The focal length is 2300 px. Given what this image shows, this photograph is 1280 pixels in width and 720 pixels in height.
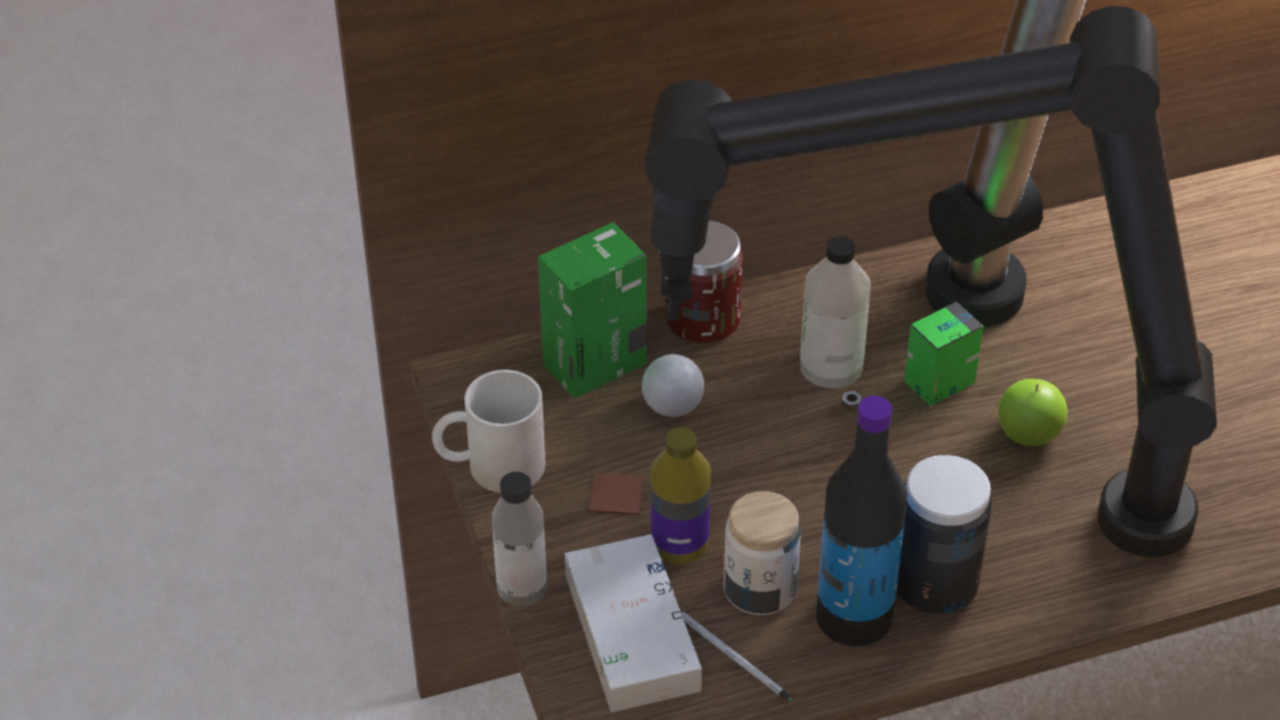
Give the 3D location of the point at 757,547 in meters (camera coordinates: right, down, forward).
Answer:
(0.113, 0.180, 2.214)

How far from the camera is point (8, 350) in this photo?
3671 millimetres

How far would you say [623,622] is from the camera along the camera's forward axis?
88.04 inches

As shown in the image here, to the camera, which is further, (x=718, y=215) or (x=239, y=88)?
(x=239, y=88)

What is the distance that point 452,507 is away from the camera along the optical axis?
293.5 centimetres

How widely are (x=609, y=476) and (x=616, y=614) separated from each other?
0.214 meters

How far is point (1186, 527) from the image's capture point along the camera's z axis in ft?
7.626

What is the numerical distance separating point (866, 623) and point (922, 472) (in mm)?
157

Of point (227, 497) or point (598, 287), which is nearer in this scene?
point (598, 287)

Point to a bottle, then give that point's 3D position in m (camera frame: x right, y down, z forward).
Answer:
(519, 542), at (-0.117, 0.177, 2.229)

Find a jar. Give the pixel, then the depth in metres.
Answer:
(761, 553), 2.220 metres

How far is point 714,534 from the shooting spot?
2.364 meters

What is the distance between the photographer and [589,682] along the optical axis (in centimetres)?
223.3

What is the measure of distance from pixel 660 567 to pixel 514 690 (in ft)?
3.182

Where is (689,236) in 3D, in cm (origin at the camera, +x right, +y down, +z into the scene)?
(4.6, -11.4, 213.0)

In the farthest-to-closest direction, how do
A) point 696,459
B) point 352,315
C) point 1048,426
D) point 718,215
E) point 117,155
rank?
point 117,155, point 352,315, point 718,215, point 1048,426, point 696,459

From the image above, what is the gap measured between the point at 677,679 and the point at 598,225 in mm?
669

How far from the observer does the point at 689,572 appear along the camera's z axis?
2.329 metres

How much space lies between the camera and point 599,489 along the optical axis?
2.403m
